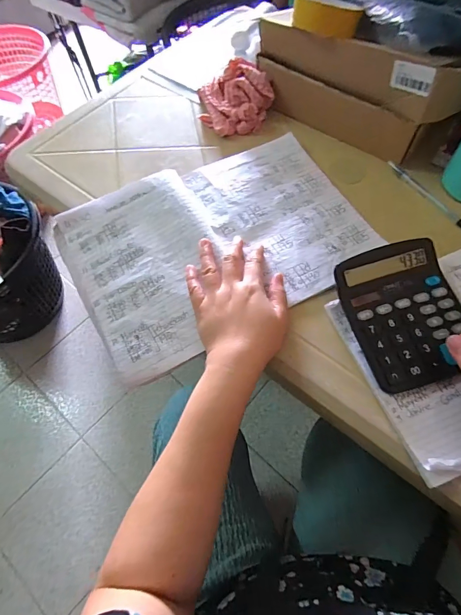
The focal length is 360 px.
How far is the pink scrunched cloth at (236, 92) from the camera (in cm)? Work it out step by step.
Endpoints: (208, 127), (266, 73)
Actual size ≈ 12.5 cm
Size in pixels = sqrt((266 - 208)^2 + (127 - 73)^2) = 79 px
Distance = focal length * actual size / size in pixels = 360 * 12.5 / 79 = 57.0 cm
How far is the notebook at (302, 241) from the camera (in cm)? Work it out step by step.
Endpoints: (84, 308), (332, 184)
Actual size ≈ 35.3 cm
Size in pixels = sqrt((332 - 84)^2 + (308 - 184)^2) = 277 px
Distance = focal length * actual size / size in pixels = 360 * 35.3 / 277 = 45.9 cm
